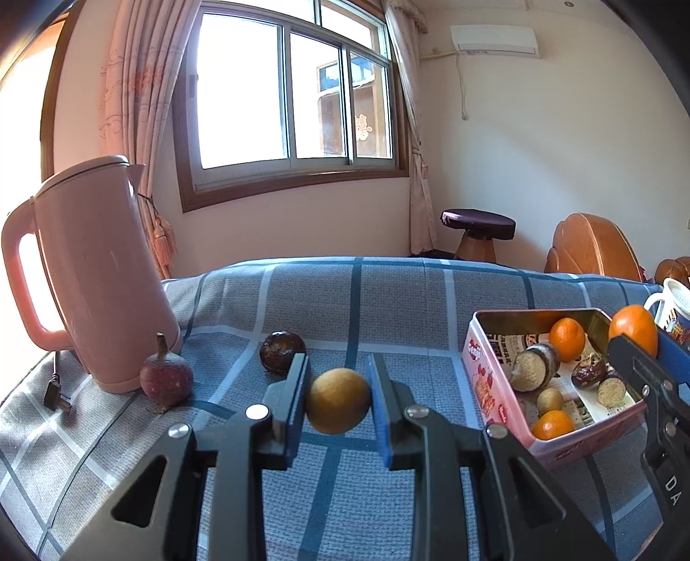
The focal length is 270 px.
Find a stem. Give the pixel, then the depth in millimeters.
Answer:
(162, 345), 196 millimeters

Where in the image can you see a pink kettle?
(100, 276)

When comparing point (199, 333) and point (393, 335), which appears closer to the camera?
point (393, 335)

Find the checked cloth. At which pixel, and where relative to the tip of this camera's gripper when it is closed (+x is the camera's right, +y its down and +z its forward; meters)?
(389,303), offset (0.055, -0.026, 0.146)

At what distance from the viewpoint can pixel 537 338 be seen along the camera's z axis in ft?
0.76

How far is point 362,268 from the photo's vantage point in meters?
0.30

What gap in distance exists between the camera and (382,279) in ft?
0.94

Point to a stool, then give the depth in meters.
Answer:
(479, 233), 1.689 meters

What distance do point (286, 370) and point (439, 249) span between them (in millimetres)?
2513

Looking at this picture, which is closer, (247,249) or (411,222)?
(247,249)

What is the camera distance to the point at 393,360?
9.45 inches

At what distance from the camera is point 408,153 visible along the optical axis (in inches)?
78.19

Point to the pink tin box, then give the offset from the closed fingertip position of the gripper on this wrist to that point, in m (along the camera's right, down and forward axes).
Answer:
[487,389], offset (0.116, 0.038, 0.040)

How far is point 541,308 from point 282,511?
1.066 feet

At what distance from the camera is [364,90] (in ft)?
5.09

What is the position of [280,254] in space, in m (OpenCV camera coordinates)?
(-0.286, -0.203, 1.296)

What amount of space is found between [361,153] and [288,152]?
0.73 m

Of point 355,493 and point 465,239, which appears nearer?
point 355,493

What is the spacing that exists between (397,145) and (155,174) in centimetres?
186.0

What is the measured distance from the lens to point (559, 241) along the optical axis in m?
1.38

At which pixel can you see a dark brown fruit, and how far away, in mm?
(280, 352), 228 mm

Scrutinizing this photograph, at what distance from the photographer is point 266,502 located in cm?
12.3

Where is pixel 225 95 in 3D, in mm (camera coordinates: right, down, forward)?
(-511, -914, 871)
